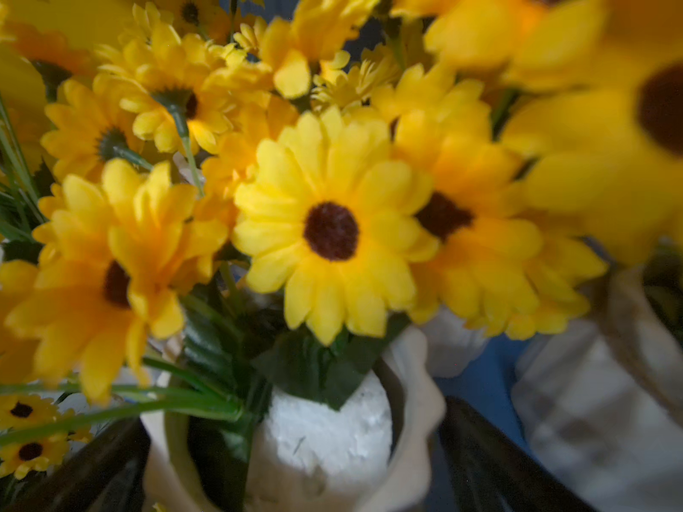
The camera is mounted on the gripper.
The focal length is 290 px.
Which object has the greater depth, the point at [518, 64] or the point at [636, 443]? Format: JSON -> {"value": "point at [636, 443]"}
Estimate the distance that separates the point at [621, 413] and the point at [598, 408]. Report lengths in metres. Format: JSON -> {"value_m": 0.007}
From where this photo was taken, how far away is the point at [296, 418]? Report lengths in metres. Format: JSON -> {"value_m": 0.085}
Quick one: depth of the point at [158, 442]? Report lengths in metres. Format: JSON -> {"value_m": 0.068}
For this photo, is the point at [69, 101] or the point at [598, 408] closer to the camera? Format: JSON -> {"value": "point at [69, 101]"}
